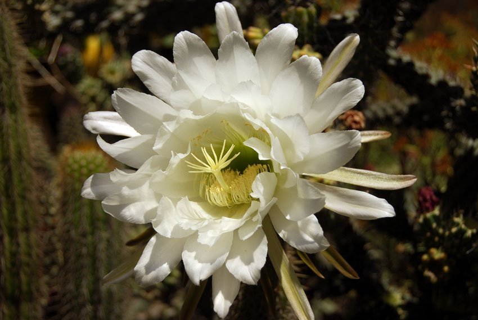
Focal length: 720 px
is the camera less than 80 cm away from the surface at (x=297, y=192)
yep
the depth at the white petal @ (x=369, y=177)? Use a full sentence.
In this image, the depth of the white petal @ (x=369, y=177) is roughly 41.3 cm.
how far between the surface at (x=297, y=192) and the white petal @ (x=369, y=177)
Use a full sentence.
The vector from the surface at (x=297, y=192) to the white petal @ (x=369, y=177) has a length of 4.5 cm.
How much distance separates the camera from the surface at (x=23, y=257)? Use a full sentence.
The z-distance from the camera to the surface at (x=23, y=257) is 59.5 cm.
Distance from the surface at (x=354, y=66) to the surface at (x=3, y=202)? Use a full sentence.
Taking depth into account, the surface at (x=3, y=202) and the surface at (x=354, y=66) are 29.7 cm apart.
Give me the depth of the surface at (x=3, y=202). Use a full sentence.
In camera coordinates, the surface at (x=3, y=202) has a depth of 58.1 cm.
